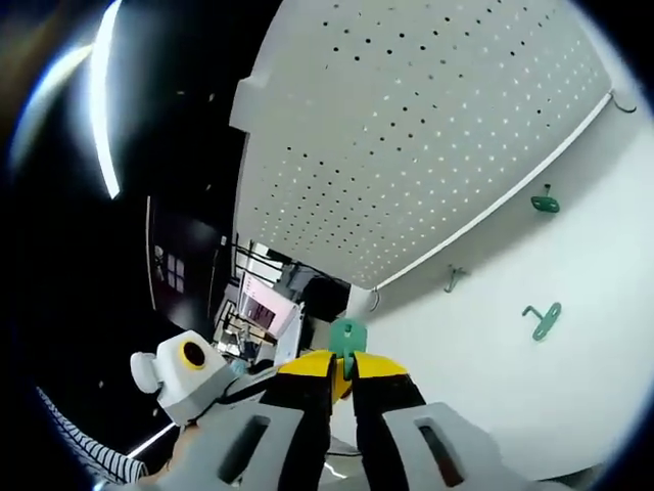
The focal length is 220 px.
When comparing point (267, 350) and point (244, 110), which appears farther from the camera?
point (267, 350)

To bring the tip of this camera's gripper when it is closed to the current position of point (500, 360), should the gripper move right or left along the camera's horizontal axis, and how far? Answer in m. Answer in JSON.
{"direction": "right", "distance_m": 0.170}

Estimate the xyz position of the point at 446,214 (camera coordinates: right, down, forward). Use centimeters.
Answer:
(16.7, -5.8, 30.9)

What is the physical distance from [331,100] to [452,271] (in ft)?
1.007

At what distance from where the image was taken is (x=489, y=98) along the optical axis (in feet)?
0.510

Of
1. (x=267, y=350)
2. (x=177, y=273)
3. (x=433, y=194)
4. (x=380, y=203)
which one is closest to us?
(x=433, y=194)

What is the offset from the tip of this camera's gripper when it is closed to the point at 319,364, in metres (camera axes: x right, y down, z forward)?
(-0.021, -0.004, -0.040)

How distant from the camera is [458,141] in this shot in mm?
215

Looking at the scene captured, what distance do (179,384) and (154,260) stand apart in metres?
0.784

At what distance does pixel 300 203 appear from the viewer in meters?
0.358

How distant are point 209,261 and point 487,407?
74.5 centimetres

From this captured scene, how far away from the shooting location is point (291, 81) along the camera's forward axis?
19.4 centimetres

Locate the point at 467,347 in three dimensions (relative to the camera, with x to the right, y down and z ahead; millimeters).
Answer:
(166, 126, 228)

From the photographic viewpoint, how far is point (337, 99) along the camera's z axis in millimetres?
209

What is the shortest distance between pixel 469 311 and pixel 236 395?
29.2 centimetres

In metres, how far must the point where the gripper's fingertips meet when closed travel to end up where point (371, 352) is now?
0.351

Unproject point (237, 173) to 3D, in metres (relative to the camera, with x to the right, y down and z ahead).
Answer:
(-2.021, -1.527, 3.706)

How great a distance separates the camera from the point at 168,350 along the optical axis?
0.113 m

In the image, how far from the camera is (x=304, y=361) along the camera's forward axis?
9.0cm

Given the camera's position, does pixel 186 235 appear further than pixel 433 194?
Yes

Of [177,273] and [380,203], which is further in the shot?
[177,273]

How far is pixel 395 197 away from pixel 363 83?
0.173 metres

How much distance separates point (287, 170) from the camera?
1.006 ft

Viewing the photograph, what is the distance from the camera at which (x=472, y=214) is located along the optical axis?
11.61 inches

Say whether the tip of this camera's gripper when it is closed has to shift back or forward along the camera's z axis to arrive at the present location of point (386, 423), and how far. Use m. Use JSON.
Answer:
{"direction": "back", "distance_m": 0.081}

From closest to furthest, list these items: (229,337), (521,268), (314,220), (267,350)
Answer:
(521,268) → (314,220) → (267,350) → (229,337)

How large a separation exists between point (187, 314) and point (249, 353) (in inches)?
169.16
